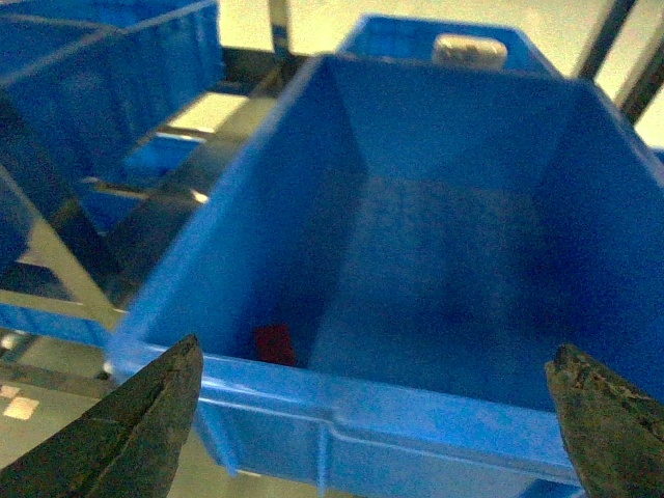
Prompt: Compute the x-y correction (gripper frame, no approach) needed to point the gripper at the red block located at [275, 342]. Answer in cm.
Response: left: 7, down: 18

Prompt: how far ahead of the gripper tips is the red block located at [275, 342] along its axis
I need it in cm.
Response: 20

